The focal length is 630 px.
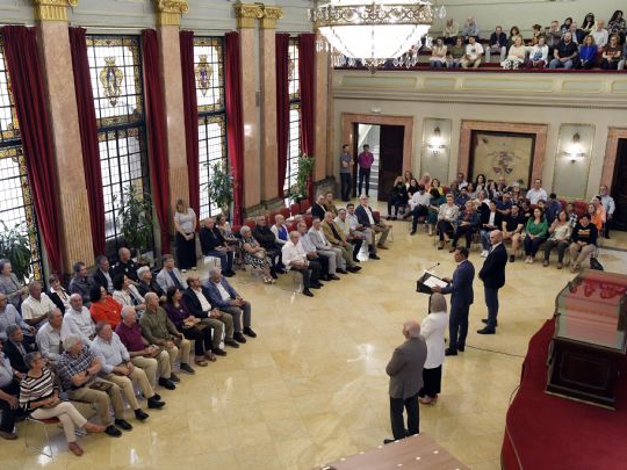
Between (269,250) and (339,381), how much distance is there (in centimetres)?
415

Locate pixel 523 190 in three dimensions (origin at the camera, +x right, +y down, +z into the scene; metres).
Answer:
(4.95, -1.04, 15.04)

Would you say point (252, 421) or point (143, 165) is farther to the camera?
point (143, 165)

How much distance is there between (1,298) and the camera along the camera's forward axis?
7.36 m

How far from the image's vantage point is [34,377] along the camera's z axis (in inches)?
247

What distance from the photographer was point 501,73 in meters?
14.5

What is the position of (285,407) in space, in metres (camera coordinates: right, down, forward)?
(-0.33, 2.01, 7.29)

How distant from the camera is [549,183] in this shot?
14.8 meters

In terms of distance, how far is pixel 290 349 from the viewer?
28.4ft

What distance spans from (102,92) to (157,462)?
624 cm

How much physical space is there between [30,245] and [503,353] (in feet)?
22.7

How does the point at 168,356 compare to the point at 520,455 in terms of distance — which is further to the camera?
the point at 168,356

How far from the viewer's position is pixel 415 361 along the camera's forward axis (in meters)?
6.16

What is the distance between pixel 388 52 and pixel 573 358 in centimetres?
373

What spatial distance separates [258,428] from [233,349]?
1.88m

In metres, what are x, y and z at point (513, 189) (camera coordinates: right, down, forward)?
(4.35, -0.98, 13.81)

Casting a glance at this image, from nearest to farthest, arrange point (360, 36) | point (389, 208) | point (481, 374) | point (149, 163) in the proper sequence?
point (360, 36), point (481, 374), point (149, 163), point (389, 208)

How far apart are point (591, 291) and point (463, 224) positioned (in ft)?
17.9

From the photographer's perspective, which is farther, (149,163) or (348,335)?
(149,163)

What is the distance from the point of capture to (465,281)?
26.6ft

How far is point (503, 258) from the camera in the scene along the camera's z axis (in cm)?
871

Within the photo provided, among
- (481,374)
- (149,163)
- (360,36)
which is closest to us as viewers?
(360,36)

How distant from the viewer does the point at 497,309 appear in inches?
361
